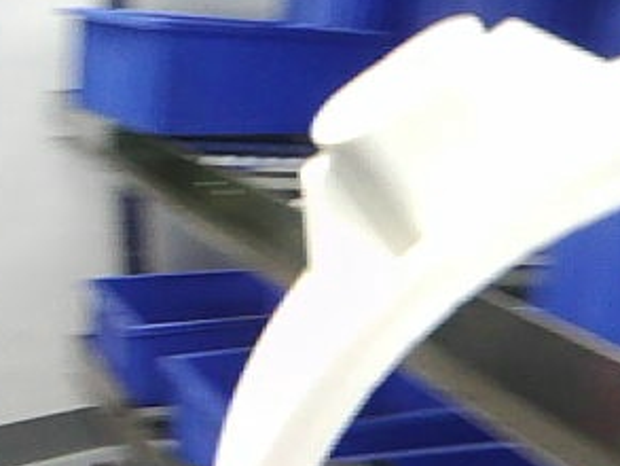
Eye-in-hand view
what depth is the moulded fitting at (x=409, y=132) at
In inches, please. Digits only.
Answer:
3.8
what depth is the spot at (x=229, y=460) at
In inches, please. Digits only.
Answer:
3.8
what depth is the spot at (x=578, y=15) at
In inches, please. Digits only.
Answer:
64.6
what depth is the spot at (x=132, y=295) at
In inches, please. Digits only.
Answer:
91.8
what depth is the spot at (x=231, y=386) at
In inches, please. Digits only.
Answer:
74.7
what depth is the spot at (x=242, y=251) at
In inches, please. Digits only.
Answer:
52.7
